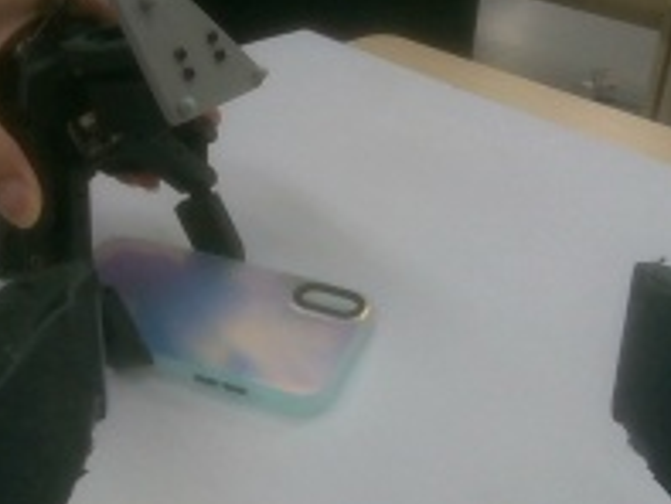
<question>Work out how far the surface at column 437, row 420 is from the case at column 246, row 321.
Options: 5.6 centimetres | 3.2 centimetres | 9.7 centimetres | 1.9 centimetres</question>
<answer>9.7 centimetres</answer>
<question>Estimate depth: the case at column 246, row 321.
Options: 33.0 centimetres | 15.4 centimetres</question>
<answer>33.0 centimetres</answer>
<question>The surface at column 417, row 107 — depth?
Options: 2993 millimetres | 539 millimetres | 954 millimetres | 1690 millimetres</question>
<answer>539 millimetres</answer>
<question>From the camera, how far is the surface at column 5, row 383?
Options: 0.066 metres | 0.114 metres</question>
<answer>0.066 metres</answer>
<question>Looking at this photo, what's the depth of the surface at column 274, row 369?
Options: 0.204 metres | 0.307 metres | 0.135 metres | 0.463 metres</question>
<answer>0.307 metres</answer>
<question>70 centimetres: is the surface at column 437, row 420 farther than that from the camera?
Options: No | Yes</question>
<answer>No</answer>
